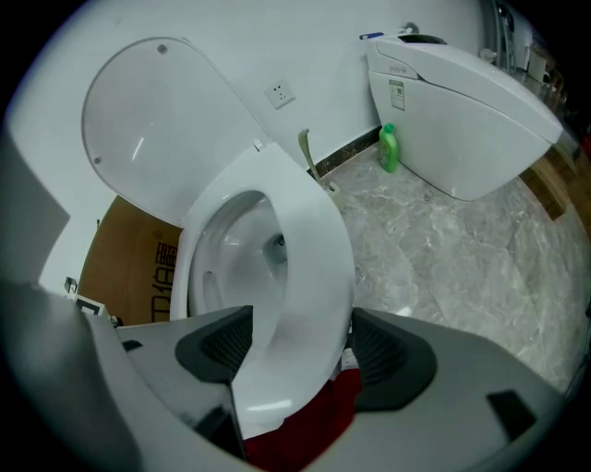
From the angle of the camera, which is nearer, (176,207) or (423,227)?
(176,207)

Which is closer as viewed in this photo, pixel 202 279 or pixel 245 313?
pixel 245 313

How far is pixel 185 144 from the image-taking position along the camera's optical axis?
0.205 m

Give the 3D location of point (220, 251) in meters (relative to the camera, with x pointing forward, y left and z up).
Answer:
(0.351, 0.211, -0.036)

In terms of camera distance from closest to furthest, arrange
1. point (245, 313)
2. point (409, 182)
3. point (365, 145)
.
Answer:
point (245, 313)
point (409, 182)
point (365, 145)

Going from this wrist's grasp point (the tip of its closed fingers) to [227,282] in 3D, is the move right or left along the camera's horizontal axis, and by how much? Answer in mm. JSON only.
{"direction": "left", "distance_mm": 181}

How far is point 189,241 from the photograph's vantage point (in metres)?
0.277

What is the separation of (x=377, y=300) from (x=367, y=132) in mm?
781

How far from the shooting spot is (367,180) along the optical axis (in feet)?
1.919

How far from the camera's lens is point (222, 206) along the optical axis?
26.8 centimetres

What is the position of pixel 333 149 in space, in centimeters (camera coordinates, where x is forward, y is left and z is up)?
(61.0, -17.9, 43.7)

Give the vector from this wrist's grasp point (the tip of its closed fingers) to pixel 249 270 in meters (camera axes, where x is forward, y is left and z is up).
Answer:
(0.280, 0.132, -0.042)

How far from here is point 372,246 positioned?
478 mm

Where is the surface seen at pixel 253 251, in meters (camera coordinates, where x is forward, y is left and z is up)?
(0.414, 0.135, -0.040)

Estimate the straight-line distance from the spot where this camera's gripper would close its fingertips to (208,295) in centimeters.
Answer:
27.8

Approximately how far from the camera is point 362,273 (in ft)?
1.515

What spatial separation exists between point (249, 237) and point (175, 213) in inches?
8.65

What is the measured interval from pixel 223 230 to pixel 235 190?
5.55 inches

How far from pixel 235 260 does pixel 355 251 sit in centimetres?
41.2

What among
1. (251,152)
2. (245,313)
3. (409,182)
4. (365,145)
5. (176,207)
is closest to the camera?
(245,313)

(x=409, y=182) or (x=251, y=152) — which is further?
(x=409, y=182)

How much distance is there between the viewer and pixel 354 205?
574mm

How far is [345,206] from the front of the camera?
592 mm

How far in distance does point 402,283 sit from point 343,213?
0.356 m

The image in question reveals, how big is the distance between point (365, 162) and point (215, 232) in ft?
2.402

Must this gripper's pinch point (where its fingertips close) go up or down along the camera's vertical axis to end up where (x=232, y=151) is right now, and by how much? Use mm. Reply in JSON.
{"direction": "up", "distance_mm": 241}

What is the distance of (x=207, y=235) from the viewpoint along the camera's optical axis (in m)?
0.297
